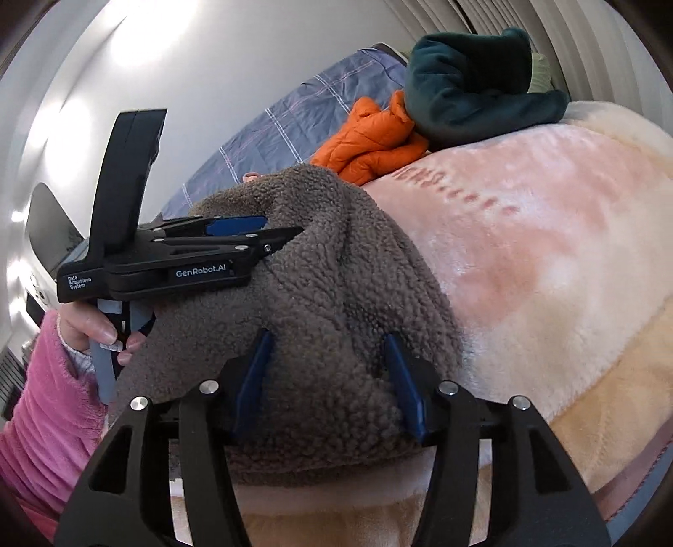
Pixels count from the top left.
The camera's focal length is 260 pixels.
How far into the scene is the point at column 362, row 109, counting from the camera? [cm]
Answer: 45 cm
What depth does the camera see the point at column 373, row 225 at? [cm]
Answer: 16 cm
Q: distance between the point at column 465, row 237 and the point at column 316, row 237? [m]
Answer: 0.11 m
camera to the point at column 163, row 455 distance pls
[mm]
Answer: 53 mm
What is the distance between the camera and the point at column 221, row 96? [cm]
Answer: 113 cm
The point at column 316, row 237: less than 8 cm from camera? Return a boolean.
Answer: False
